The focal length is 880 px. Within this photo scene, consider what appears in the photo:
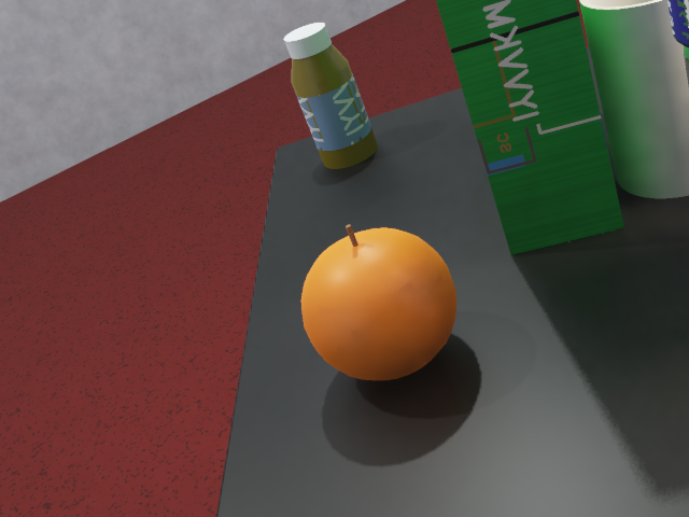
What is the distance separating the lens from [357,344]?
373mm

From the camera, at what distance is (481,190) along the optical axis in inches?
20.91

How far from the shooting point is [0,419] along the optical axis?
6.154 ft

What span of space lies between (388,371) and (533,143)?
0.442 ft

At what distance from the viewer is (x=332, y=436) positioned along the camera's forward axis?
389mm

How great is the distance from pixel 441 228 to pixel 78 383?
154.1 cm

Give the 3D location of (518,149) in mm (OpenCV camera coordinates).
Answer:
(85, -54, 426)

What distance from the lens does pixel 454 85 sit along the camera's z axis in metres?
2.589

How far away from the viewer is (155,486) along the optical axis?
1.512m

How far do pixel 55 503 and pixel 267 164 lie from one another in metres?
1.258

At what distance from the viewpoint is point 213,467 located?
4.918 feet

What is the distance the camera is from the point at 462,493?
33.4 centimetres

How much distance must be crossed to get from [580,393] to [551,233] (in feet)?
0.379

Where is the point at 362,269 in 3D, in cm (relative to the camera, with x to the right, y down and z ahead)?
(0.8, 0.5, 37.4)

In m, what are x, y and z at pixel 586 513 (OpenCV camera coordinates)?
(0.086, 0.090, 0.307)

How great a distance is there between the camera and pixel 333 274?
1.247 ft
